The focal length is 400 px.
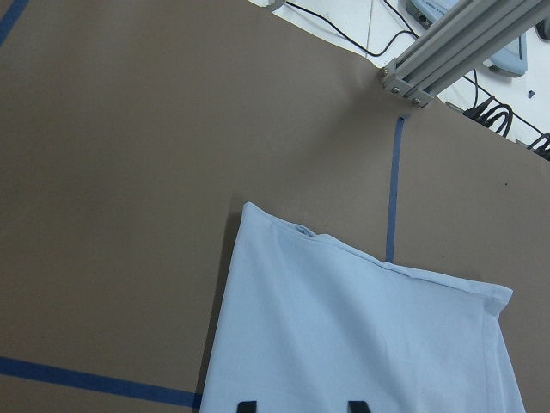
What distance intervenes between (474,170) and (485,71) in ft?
1.278

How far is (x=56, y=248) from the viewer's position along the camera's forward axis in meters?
0.291

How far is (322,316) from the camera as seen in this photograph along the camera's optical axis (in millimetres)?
363

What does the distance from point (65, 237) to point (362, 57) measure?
388 millimetres

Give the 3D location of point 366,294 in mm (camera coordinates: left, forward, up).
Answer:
(-89, 390, -84)

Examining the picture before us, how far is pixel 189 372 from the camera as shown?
0.302 metres

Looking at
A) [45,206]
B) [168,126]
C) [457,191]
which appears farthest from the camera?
[457,191]

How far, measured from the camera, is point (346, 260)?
1.287ft

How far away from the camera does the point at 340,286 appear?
380 millimetres

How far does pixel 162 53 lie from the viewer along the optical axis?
1.241ft

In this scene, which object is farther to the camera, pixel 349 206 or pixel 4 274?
pixel 349 206

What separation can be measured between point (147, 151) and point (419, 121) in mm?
337

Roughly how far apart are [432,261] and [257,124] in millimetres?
242

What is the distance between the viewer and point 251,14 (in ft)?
1.446

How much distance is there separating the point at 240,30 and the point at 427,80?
222 mm

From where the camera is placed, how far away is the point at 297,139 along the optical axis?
414mm

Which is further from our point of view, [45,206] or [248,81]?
[248,81]

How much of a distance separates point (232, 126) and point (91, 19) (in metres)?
0.156

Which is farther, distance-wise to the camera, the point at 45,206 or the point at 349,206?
the point at 349,206

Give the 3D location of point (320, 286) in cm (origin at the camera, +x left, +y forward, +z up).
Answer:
(-4.1, 37.1, -7.2)

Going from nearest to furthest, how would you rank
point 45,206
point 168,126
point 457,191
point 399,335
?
1. point 45,206
2. point 168,126
3. point 399,335
4. point 457,191

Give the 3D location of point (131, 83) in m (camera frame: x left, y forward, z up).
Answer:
(0.128, 0.356, 0.112)

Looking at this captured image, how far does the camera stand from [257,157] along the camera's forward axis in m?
0.387
